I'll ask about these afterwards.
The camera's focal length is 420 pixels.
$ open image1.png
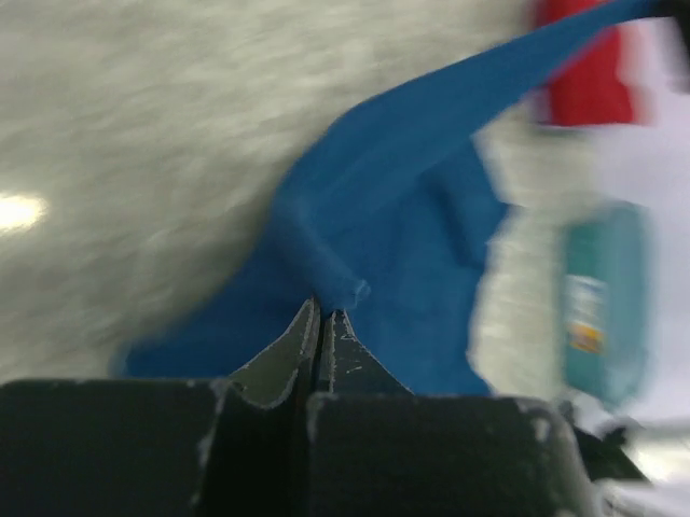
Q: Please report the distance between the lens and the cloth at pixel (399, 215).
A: It's roughly 48.6 centimetres from the lens.
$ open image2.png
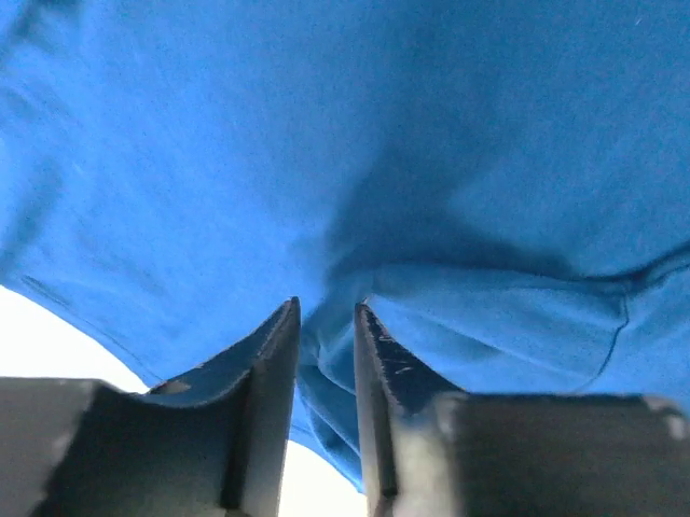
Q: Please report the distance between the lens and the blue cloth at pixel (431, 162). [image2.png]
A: It's about 14.6 centimetres away.
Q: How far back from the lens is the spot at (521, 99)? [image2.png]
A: Roughly 12.6 centimetres.
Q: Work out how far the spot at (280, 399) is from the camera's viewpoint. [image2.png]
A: Roughly 10.6 centimetres.
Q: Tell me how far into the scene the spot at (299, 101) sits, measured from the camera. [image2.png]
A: Looks like 14.0 centimetres.
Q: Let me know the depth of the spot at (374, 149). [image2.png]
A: The depth is 14.7 centimetres.
